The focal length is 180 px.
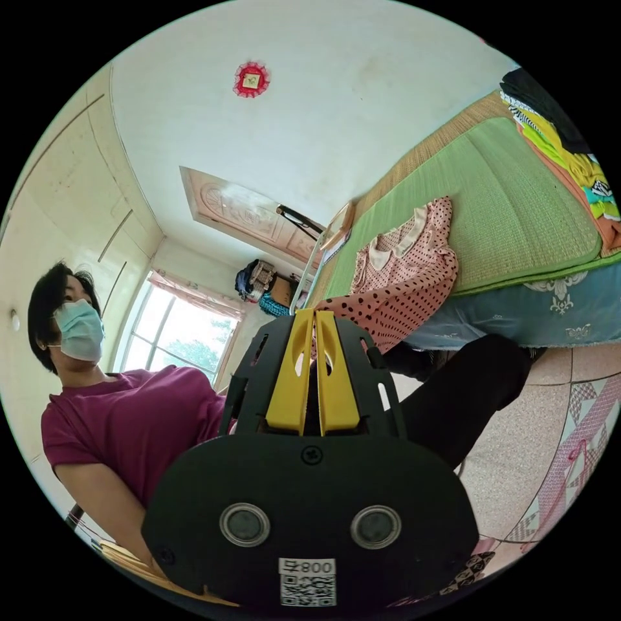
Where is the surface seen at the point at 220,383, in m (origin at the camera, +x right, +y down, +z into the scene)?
(-1.897, 1.379, 3.287)

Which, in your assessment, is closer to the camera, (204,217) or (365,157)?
(365,157)

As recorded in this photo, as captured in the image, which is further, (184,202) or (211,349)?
(211,349)

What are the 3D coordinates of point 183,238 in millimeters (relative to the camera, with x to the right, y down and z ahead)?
(-2571, -1538, 2849)

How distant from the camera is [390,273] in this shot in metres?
0.595

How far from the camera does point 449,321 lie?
393 millimetres

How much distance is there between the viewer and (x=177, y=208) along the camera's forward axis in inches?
78.77

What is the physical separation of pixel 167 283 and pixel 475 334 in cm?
427.8

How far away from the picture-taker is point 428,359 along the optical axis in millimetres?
782

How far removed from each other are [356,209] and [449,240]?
1076 mm

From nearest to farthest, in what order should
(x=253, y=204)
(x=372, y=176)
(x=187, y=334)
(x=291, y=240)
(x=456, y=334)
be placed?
(x=456, y=334) → (x=372, y=176) → (x=253, y=204) → (x=291, y=240) → (x=187, y=334)

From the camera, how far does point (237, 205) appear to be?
1888 millimetres

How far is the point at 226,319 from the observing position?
11.414 feet

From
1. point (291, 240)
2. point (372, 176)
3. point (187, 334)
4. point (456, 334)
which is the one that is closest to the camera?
point (456, 334)

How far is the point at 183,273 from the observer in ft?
10.059

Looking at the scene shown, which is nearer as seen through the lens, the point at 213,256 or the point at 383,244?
the point at 383,244

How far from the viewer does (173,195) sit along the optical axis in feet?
5.633

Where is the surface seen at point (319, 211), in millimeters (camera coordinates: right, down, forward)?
(54, -1003, 1567)

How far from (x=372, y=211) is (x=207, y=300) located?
331.6 centimetres

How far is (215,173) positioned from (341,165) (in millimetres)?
1294

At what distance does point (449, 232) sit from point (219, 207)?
259.2 centimetres

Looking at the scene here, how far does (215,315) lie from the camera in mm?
3421

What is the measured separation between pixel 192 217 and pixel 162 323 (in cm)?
234.5
